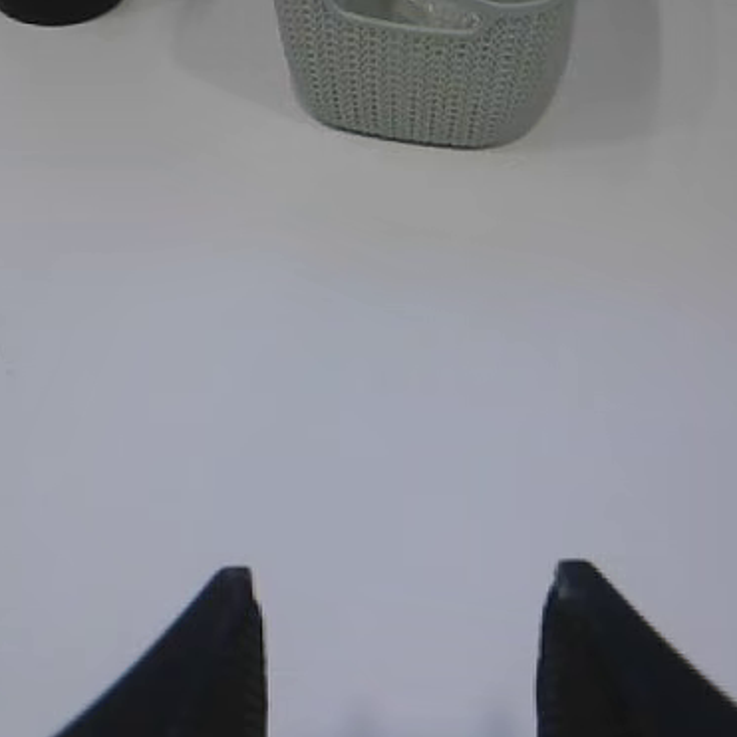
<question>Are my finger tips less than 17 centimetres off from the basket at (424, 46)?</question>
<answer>No</answer>
